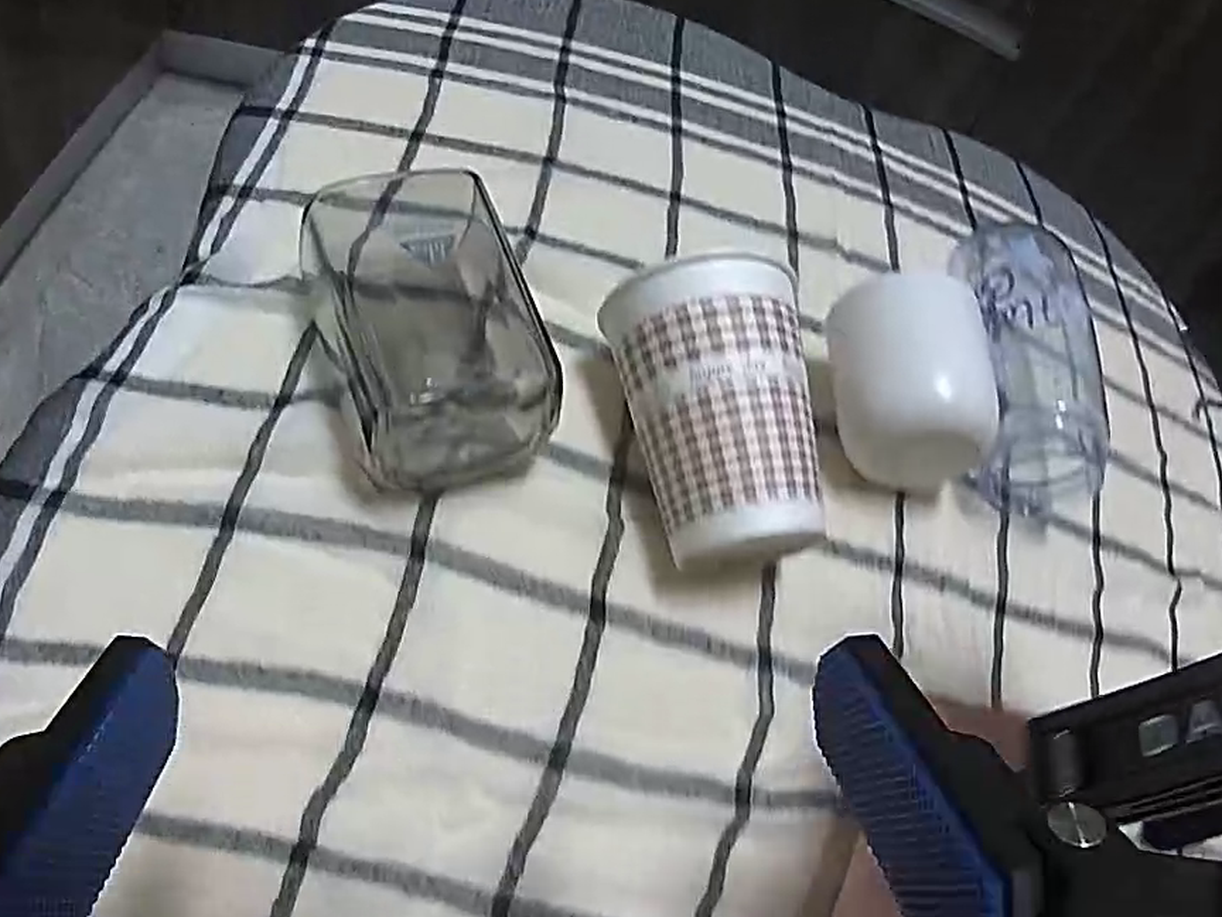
Hey, quick question: would the houndstooth paper cup @ (705,334) be too wide for the gripper if the fingers open to 4.8 inches? -> no
With the plain white cup @ (910,353) as the reference, is the houndstooth paper cup @ (705,334) to its left or right in the image? -> left
